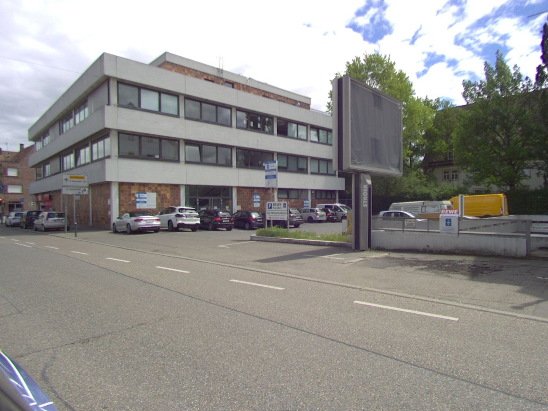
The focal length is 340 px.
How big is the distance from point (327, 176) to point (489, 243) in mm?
32634

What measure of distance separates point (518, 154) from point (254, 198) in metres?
25.4

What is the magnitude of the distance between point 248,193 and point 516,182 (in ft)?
87.2

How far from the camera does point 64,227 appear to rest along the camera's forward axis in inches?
1025

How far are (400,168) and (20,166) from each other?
72.5 meters

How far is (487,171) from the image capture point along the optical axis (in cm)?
3358

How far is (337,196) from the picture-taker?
141 feet

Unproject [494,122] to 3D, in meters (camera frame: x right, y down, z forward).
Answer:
(21.62, -7.87, 32.53)

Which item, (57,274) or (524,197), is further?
(524,197)

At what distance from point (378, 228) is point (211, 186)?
847 inches

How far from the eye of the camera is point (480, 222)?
9336 millimetres

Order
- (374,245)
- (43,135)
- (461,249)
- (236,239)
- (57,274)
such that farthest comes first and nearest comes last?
(43,135) > (236,239) > (374,245) > (461,249) > (57,274)

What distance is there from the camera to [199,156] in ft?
118

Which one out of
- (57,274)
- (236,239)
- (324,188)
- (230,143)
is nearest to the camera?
(57,274)

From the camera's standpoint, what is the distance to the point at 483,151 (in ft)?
128

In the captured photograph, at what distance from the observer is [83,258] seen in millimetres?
11018

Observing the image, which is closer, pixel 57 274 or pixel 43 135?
pixel 57 274

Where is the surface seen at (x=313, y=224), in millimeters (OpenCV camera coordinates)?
(3629, 1710, 30974)

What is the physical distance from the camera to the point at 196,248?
43.4 feet

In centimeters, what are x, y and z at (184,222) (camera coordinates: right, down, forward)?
(-576, 104, 2236)

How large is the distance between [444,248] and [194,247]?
29.0ft

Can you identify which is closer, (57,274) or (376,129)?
(57,274)

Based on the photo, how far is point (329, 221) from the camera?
34.2 m
